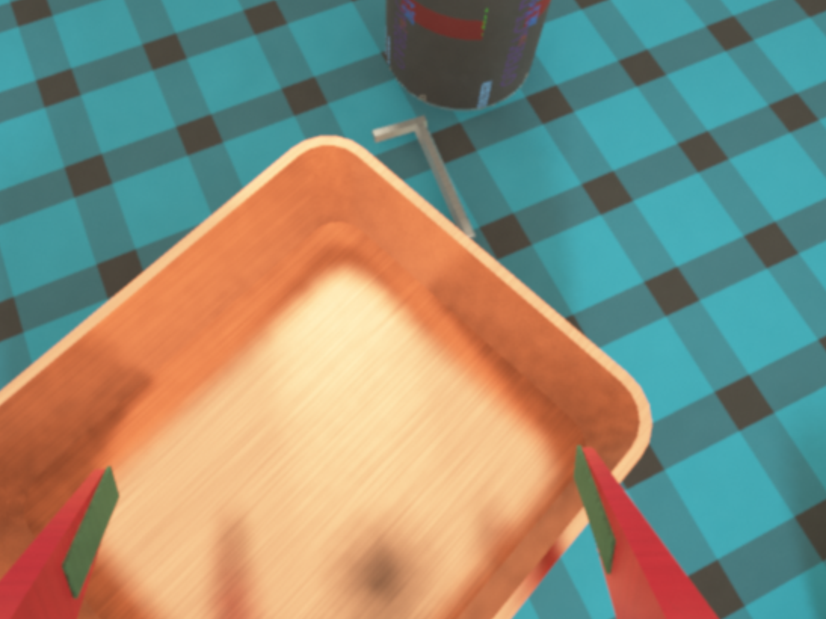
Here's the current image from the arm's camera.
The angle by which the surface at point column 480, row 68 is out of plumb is 0 degrees.
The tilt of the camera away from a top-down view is 19 degrees.
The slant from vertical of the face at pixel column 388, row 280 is 90 degrees.
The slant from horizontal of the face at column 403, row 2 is 90 degrees.
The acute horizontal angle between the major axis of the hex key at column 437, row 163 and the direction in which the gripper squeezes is 72 degrees.
